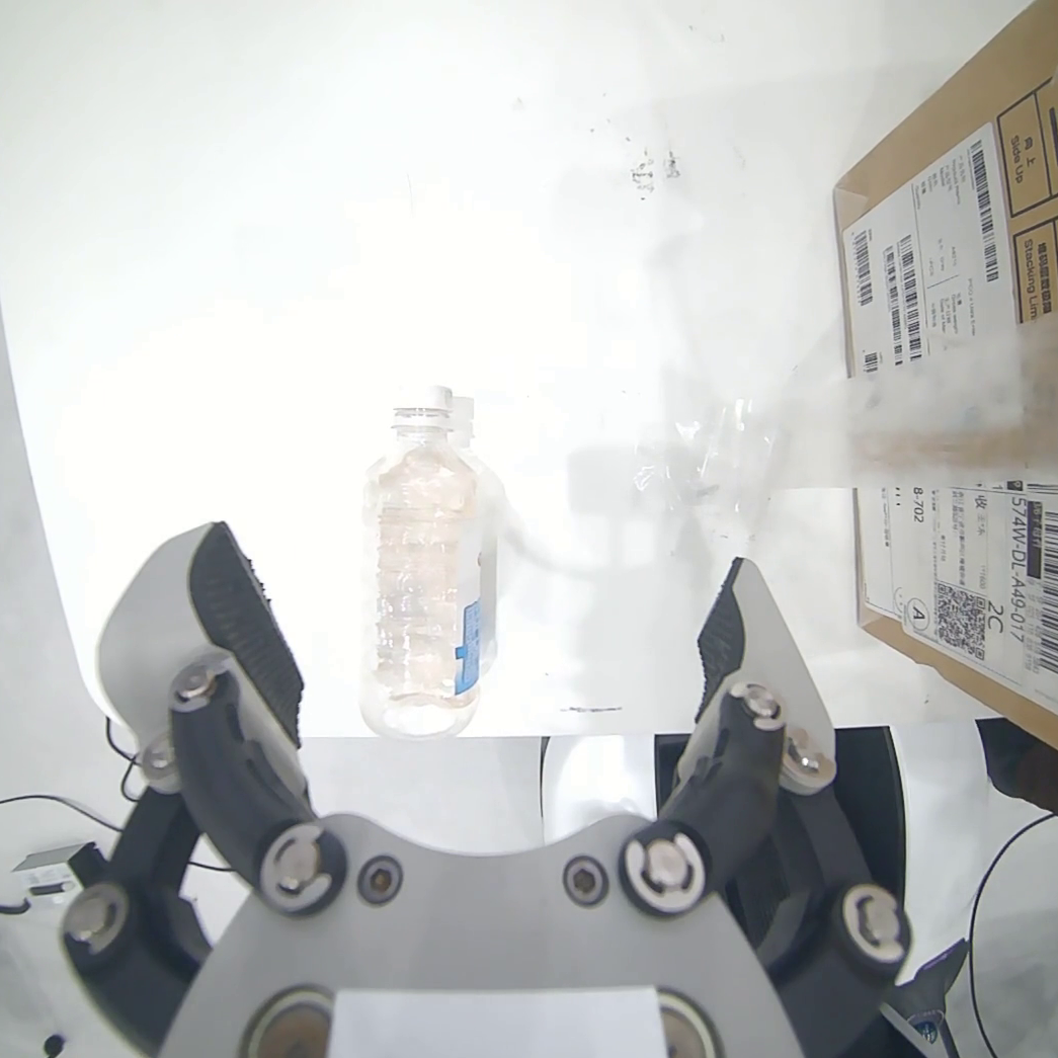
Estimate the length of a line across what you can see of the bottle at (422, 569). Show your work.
True size ≈ 17.4 cm
Endpoints: (419, 737), (426, 388)
Size in the image = √((426 − 419)² + (737 − 388)²) = 349 px
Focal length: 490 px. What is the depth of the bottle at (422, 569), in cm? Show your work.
Depth = focal length × true size / size in the image = 490 × 17.4 / 349 = 24.4 cm
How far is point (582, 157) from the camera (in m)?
0.243
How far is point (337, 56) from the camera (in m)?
0.245
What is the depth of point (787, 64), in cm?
22.5
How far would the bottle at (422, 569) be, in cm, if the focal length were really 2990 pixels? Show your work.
Depth = focal length × true size / size in the image = 2990 × 17.4 / 349 = 149.1 cm
